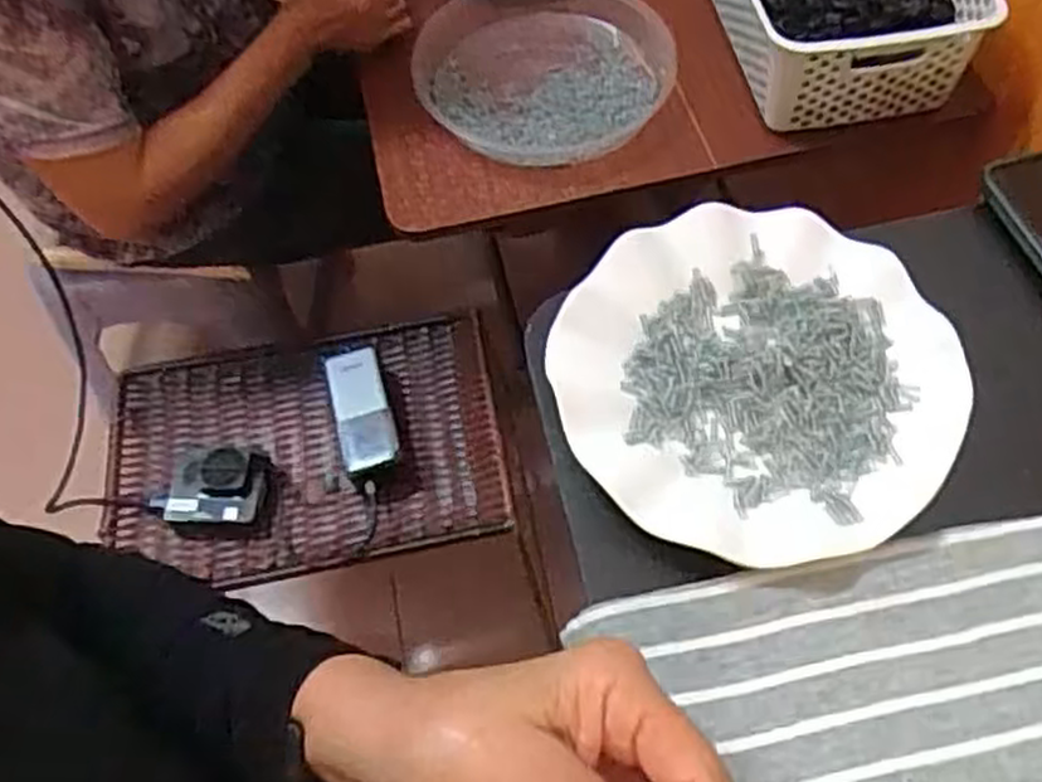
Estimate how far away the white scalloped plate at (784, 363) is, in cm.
42.8
